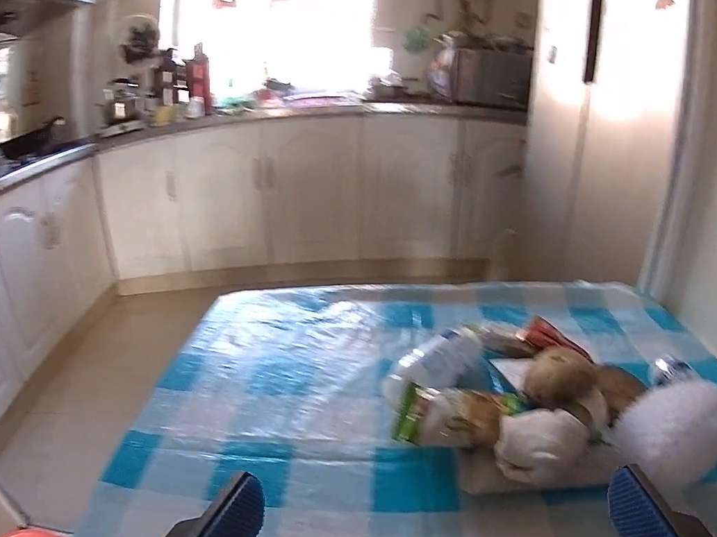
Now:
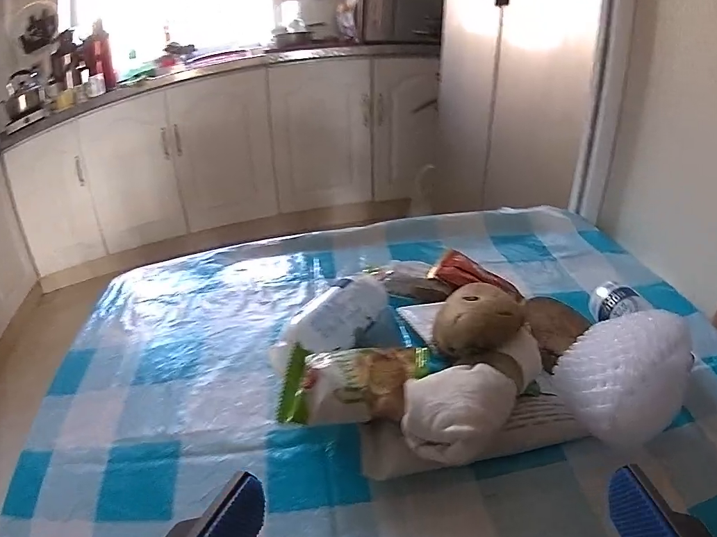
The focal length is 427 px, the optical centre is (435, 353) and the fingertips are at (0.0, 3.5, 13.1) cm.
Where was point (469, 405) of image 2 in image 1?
[553, 440]
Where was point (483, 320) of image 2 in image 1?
[567, 376]
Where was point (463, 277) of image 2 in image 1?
[546, 341]
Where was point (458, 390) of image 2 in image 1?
[544, 427]
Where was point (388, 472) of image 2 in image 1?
[479, 487]
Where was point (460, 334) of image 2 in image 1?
[548, 385]
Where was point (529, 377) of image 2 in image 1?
[596, 427]
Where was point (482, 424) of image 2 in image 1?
[561, 456]
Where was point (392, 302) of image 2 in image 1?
[485, 355]
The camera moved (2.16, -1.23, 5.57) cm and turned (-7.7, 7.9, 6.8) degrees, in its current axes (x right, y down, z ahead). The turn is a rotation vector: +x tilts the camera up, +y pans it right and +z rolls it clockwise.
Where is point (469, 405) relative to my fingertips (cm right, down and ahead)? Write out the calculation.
In image 1: (553, 440)
Lens distortion: small
With the camera's turn undone = (553, 440) rotated by (7.7, -7.9, -6.8) degrees = (496, 369)
Shift in y = 369 - 405 = -36 px
Pixels from centre = 369 - 353 = 16 px
Depth = (focal length · move down - pixels from centre · move ahead) / shift = (427 · (-1.23) - 16 · 5.57) / (-36) = (-525.21 - 89.12) / (-36) = -614.33 / (-36) = 17.1 cm
Right of the camera = (x - centre x) · depth / focal length = (469 - 435) · 17.1 / 427 = 1.4 cm
Down from the camera = (y - centre y) · depth / focal length = (405 - 353) · 17.1 / 427 = 2.1 cm
From the fingertips = (right, down, depth) - fingertips = (1.4, 2.1, 17.1) - (0.0, 3.5, 13.1) = (1.4, -1.4, 4.0) cm
Between the fingers? no
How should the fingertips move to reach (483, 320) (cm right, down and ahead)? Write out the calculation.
In image 1: (567, 376)
Lens distortion: too large to triangulate
Estimated depth ≈ 21.9 cm
Right of the camera = (x - centre x) · depth / focal length = (483 - 435) · 21.9 / 427 = 2.5 cm
Down from the camera = (y - centre y) · depth / focal length = (320 - 353) · 21.9 / 427 = -1.7 cm
From the fingertips = (right, down, depth) - fingertips = (2.5, -1.7, 21.9) - (0.0, 3.5, 13.1) = (2.5, -5.2, 8.8) cm
Between the fingers? no
